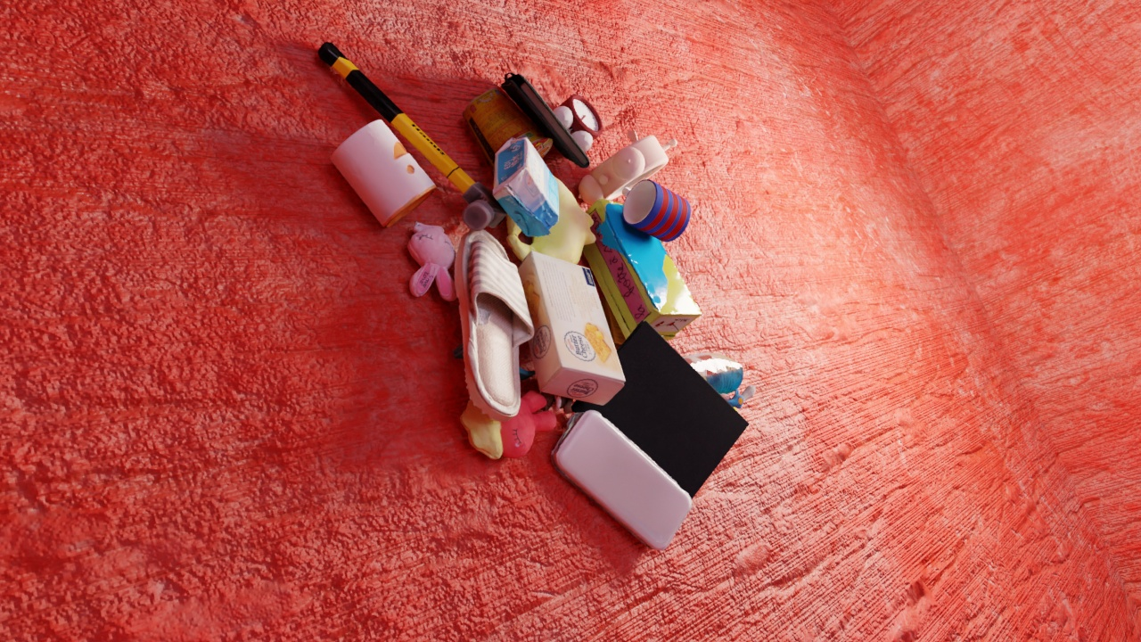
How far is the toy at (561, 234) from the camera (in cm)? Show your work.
Edges: (518, 259), (583, 209)
Real size ≈ 12.1 cm
Size in the image = √((583 − 518)² + (259 − 209)²) = 82 px
Focal length ≈ 820 px
Distance = focal length × real size ÷ size in the image = 820 × 12.1 ÷ 82 = 121.0 cm
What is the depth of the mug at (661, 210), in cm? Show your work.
Edges: (626, 195), (686, 227)
Real size ≈ 10.6 cm
Size in the image = √((686 − 626)² + (227 − 195)²) = 68 px
Distance = focal length × real size ÷ size in the image = 820 × 10.6 ÷ 68 = 127.8 cm
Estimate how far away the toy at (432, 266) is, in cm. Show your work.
Edges: (419, 222), (420, 296)
Real size ≈ 9.3 cm
Size in the image = √((420 − 419)² + (296 − 222)²) = 74 px
Distance = focal length × real size ÷ size in the image = 820 × 9.3 ÷ 74 = 103.1 cm
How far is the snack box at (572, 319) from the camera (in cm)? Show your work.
Edges: (537, 252), (585, 402)
Real size ≈ 21.2 cm
Size in the image = √((585 − 537)² + (402 − 252)²) = 157 px
Distance = focal length × real size ÷ size in the image = 820 × 21.2 ÷ 157 = 110.7 cm
